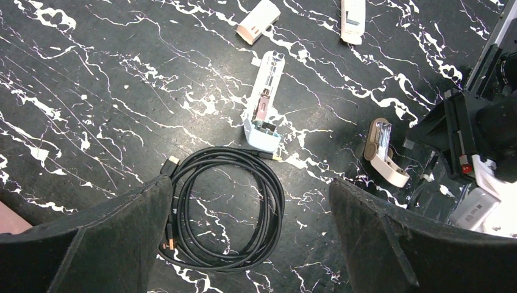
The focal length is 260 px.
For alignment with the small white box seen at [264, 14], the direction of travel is right.
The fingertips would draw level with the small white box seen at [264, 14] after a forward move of 10 in.
